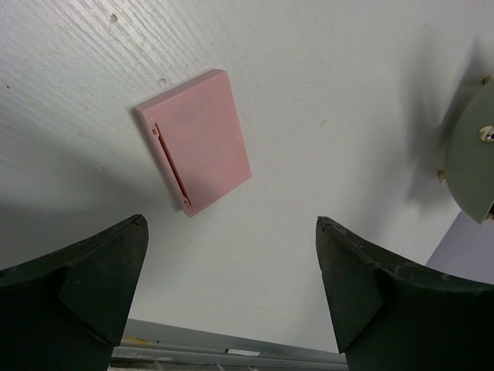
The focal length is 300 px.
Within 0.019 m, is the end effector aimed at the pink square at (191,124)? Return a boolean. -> False
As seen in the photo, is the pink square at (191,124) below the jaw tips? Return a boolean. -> False
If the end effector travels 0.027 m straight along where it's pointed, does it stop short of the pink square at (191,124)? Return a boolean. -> True
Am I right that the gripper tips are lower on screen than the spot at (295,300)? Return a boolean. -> False
